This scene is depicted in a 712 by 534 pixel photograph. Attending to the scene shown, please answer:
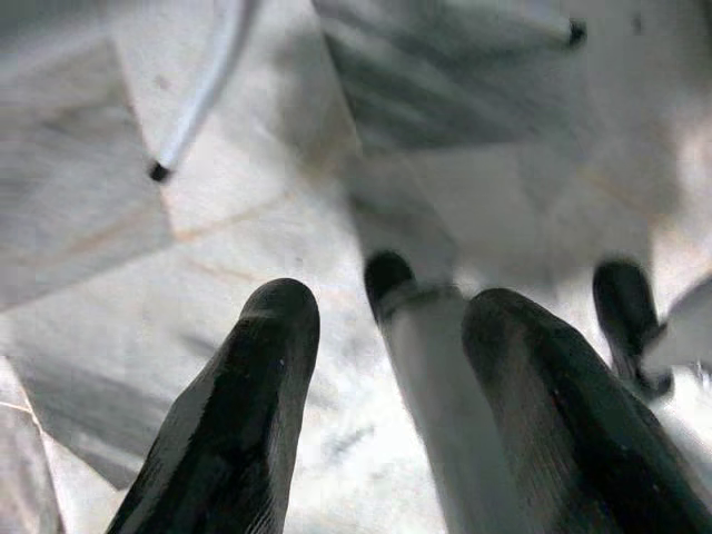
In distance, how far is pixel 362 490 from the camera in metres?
0.659

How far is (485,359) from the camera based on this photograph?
0.304 ft

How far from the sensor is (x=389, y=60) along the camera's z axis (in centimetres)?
60.6

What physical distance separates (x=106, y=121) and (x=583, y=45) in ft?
2.170

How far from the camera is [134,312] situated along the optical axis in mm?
637

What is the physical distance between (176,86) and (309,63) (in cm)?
18.6

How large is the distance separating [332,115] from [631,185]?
421 mm

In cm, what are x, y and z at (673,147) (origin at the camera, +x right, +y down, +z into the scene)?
(42.8, -16.6, 61.2)

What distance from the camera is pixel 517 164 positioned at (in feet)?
1.981

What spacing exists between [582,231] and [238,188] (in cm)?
47.7

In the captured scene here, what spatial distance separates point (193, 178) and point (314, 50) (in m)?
0.241

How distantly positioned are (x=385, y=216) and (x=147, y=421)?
452mm

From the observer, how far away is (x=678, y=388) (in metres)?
0.657

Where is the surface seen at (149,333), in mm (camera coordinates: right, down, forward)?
(-301, 92, 639)

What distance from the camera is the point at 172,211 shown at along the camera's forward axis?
624mm

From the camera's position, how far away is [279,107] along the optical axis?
611 mm

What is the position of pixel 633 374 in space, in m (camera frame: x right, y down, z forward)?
(0.335, 0.130, 0.550)

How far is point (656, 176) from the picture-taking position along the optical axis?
0.613 m
